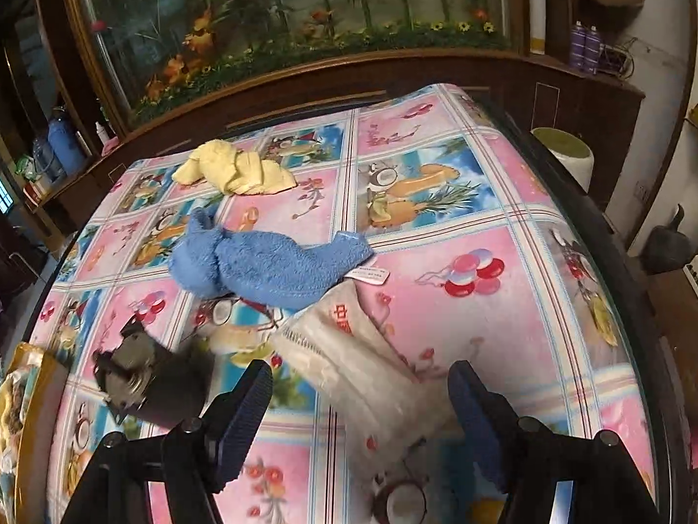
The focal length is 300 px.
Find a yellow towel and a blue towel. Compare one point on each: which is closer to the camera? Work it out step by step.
Yellow towel: at (237, 173), depth ≈ 32.1 cm
Blue towel: at (271, 266), depth ≈ 20.7 cm
Compare the depths: 20.7 < 32.1
Closer to the camera: blue towel
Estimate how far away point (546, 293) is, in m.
0.173
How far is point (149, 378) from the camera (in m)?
0.142
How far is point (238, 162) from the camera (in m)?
0.327
